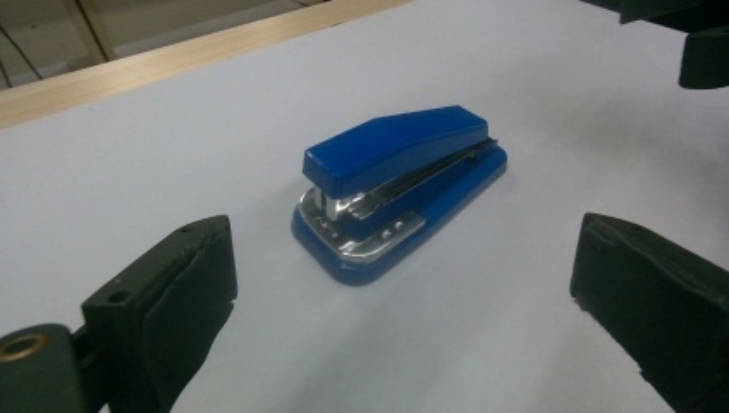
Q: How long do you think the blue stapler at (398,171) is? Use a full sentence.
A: From one end to the other, the blue stapler at (398,171) is roughly 11.5 cm.
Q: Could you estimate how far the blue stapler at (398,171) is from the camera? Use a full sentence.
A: Relative to the camera, the blue stapler at (398,171) sits at a depth of 16.8 cm.
